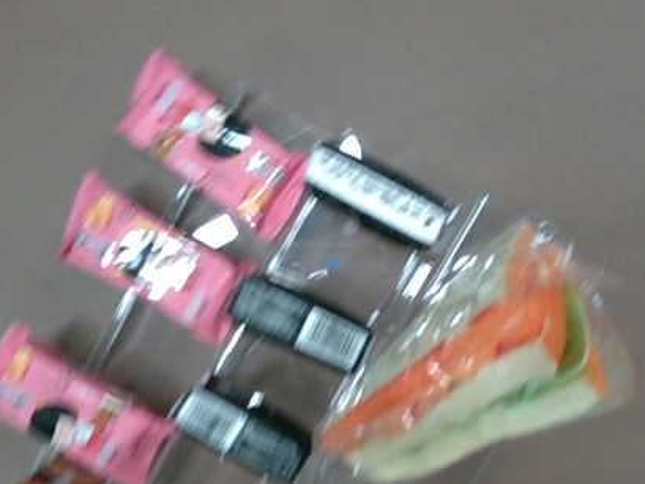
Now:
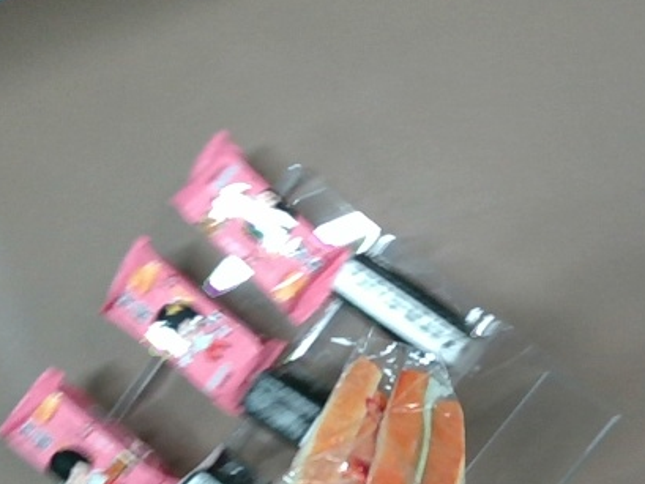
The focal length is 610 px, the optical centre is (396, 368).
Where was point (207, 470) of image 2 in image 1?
[203, 387]
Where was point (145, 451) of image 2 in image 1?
[129, 396]
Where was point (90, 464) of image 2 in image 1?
[74, 415]
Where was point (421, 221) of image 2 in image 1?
[376, 127]
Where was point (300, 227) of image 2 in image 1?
[255, 141]
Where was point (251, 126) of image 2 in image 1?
[186, 48]
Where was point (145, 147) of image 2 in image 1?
[76, 83]
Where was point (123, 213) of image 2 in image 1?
[64, 157]
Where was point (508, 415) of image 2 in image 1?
hidden
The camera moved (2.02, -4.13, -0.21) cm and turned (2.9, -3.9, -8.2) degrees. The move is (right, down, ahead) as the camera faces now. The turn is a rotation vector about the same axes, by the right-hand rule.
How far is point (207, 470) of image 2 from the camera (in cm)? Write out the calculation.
In image 1: (203, 387)
Lens distortion: small
With the camera's turn undone = (203, 387) rotated by (-2.9, 3.9, 8.2) degrees = (244, 393)
Disparity in y = 393 - 470 = -77 px
Pixels from centre = 393 - 368 = 25 px
Depth = (focal length * move down - pixels from centre * move ahead) / disparity = (610 * (-4.13) - 25 * (-0.21)) / (-77) = (-2519.3 - (-5.25)) / (-77) = -2514.05 / (-77) = 32.7 cm
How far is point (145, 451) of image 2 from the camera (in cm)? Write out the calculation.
In image 1: (129, 396)
Lens distortion: small
With the camera's turn undone = (129, 396) rotated by (-2.9, 3.9, 8.2) degrees = (173, 391)
Disparity in y = 391 - 451 = -60 px
Pixels from centre = 391 - 368 = 23 px
Depth = (focal length * move down - pixels from centre * move ahead) / disparity = (610 * (-4.13) - 23 * (-0.21)) / (-60) = (-2519.3 - (-4.83)) / (-60) = -2514.47 / (-60) = 41.9 cm
